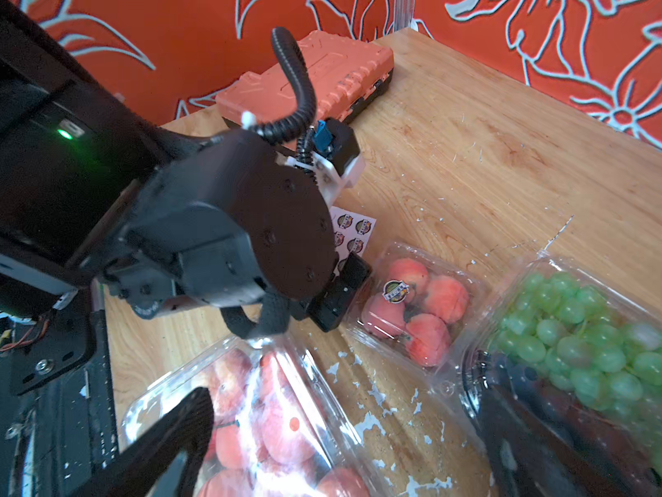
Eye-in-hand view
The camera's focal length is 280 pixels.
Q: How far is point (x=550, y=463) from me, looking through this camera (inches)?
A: Around 2.5 inches.
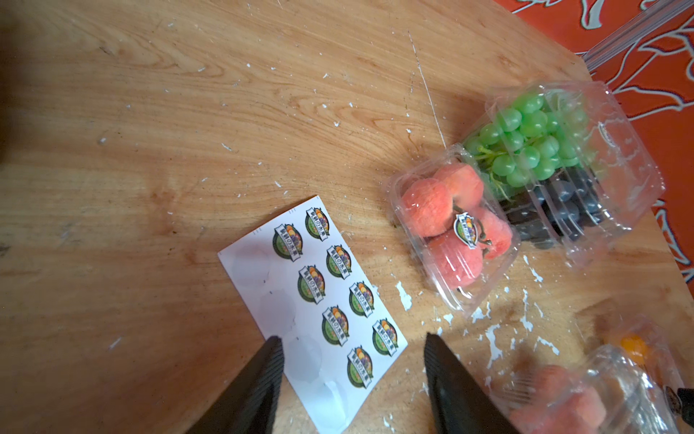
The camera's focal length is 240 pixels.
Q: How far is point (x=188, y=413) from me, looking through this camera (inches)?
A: Around 4.6 inches.
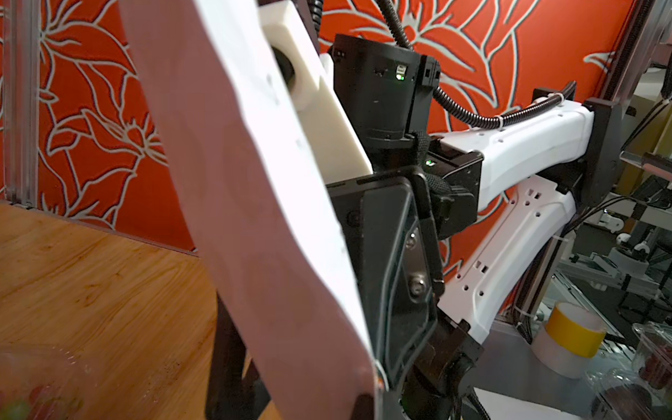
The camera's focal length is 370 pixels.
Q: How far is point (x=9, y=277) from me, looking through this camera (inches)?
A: Around 21.9 inches.
